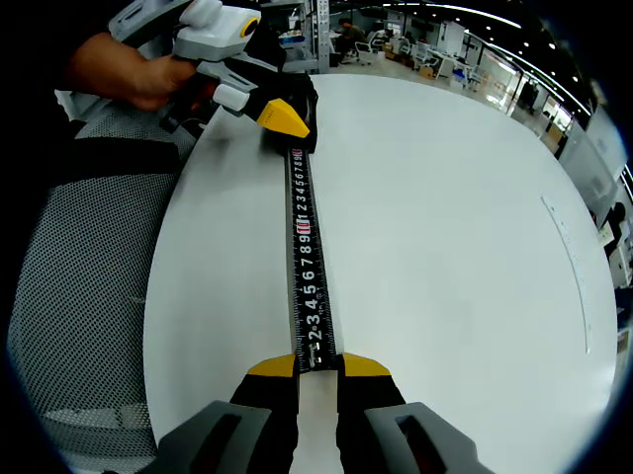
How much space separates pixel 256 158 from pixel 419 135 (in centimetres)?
21.2

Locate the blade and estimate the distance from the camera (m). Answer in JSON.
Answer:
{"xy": [305, 257], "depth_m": 0.142}

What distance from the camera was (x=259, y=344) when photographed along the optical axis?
129mm

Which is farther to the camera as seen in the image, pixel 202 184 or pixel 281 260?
pixel 202 184

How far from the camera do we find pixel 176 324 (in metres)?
0.134

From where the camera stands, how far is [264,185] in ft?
0.631

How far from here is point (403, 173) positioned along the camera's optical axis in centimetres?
19.4

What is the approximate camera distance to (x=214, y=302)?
0.142 meters

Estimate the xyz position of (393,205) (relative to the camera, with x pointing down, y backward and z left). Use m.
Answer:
(-0.040, -0.176, -0.066)

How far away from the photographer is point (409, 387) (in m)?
0.112

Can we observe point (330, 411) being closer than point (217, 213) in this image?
Yes

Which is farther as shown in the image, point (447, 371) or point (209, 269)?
point (209, 269)

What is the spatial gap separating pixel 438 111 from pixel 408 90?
114 millimetres

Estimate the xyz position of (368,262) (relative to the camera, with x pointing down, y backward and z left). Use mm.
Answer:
(9, -154, -37)

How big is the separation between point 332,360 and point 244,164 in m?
0.209

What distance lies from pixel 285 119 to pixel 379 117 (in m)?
0.157

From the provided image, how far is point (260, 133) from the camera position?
234mm

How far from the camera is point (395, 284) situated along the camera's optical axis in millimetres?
145
